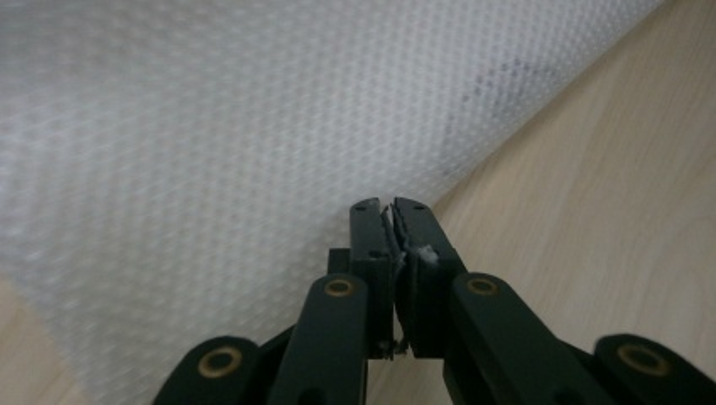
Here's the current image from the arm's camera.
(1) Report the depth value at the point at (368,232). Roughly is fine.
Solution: I'd estimate 9cm.
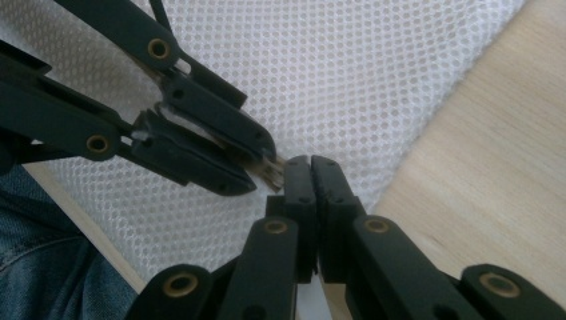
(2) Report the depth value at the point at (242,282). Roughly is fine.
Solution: I'd estimate 5cm.
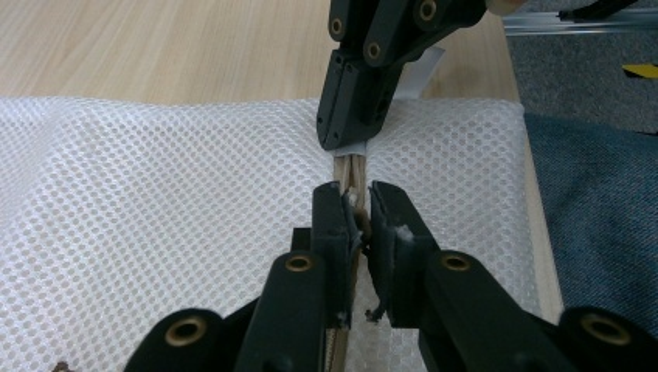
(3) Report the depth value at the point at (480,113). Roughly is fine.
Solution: I'd estimate 14cm.
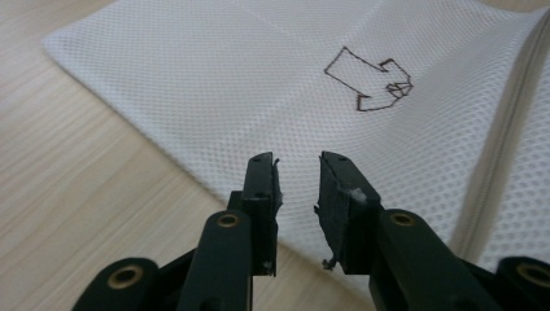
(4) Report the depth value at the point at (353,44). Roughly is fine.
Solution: I'd estimate 24cm.
